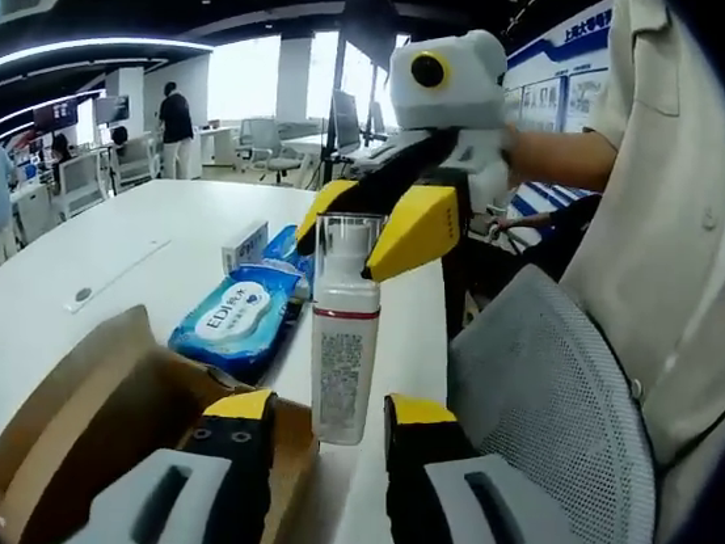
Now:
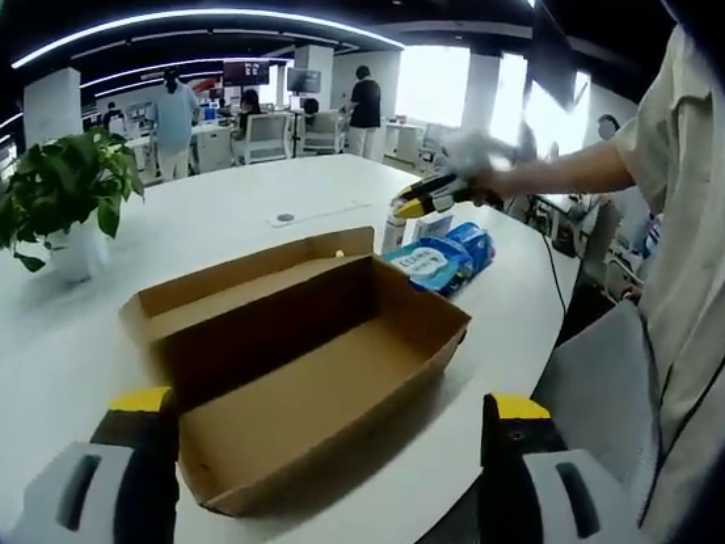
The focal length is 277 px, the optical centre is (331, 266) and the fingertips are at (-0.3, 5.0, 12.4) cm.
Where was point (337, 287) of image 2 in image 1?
[137, 405]
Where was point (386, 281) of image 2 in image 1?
[188, 379]
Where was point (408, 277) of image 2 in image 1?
[210, 367]
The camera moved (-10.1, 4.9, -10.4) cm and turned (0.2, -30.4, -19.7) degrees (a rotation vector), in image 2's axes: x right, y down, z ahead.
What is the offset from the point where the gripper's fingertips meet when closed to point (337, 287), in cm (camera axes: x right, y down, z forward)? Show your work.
Match in image 1: (137, 405)
Lens distortion: too large to triangulate
Depth ≈ 33.5 cm
Right of the camera = (x − centre x) × depth ÷ focal length = (337 − 331) × 33.5 ÷ 277 = 0.7 cm
Down from the camera = (y − centre y) × depth ÷ focal length = (287 − 266) × 33.5 ÷ 277 = 2.5 cm
From the fingertips = (right, down, depth) − fingertips = (0.7, 2.5, 33.5) − (-0.3, 5.0, 12.4) = (1.0, -2.5, 21.1) cm
Between the fingers? no
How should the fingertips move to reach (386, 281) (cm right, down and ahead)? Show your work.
Match in image 1: (188, 379)
Lens distortion: too large to triangulate
Depth ≈ 34.4 cm
Right of the camera = (x − centre x) × depth ÷ focal length = (386 − 331) × 34.4 ÷ 277 = 6.8 cm
Down from the camera = (y − centre y) × depth ÷ focal length = (281 − 266) × 34.4 ÷ 277 = 1.9 cm
From the fingertips = (right, down, depth) − fingertips = (6.8, 1.9, 34.4) − (-0.3, 5.0, 12.4) = (7.1, -3.1, 22.0) cm
Between the fingers? no
